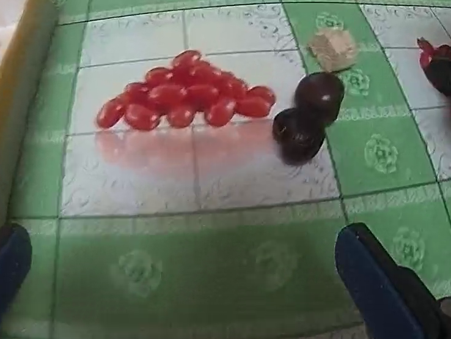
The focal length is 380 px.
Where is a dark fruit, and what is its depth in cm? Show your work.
Pixel: (318, 95)
Edges: (300, 81), (340, 106)
Size in the image = √((340 - 300)² + (106 - 81)²) = 47 px
Physical size ≈ 2.3 cm
Distance = focal length · physical size / size in the image = 380 · 2.3 / 47 = 18.6 cm
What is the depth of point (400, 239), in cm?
14.7
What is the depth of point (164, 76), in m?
0.213
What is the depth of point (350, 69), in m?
0.206
